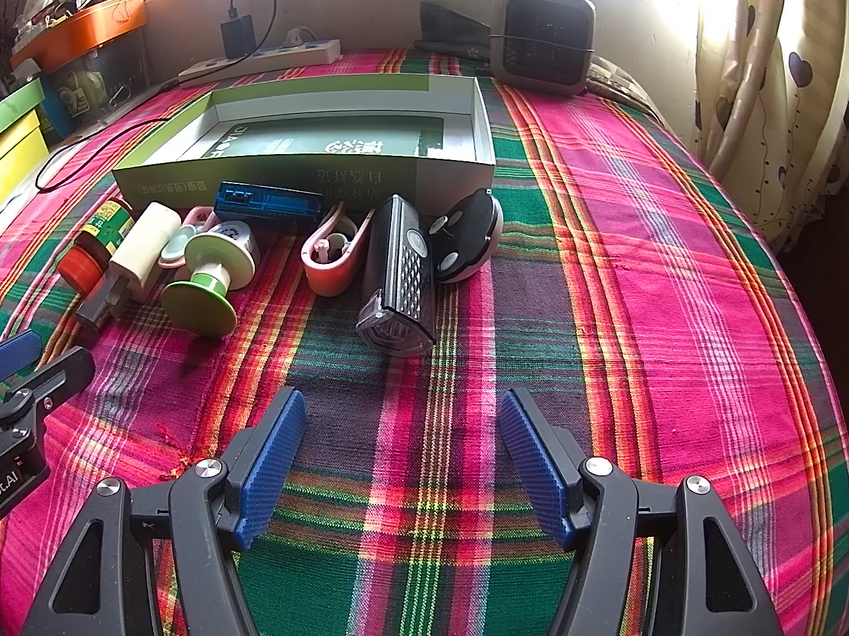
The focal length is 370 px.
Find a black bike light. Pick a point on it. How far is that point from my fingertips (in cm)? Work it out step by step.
Where the fingertips would meet: pixel (402, 402), depth ≈ 12.9 cm
Black bike light: pixel (399, 277), depth ≈ 12.6 cm
Forward = object depth - fingertip depth = 12.6 - 12.9 = -0.3 cm
Right of the fingertips ≈ -0.1 cm
Down from the fingertips ≈ -4.5 cm
Straight-line distance = sqrt(forward^2 + right^2 + down^2) = sqrt((-0.3)^2 + (-0.1)^2 + (-4.5)^2) = 4.5 cm
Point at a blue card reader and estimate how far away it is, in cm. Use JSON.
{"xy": [268, 202], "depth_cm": 15.9}
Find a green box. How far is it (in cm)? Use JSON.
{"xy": [450, 169], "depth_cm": 16.5}
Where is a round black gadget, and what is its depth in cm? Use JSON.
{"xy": [468, 235], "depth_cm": 14.6}
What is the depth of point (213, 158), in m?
0.170
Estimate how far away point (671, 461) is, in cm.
10.1
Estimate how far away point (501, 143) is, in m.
0.250
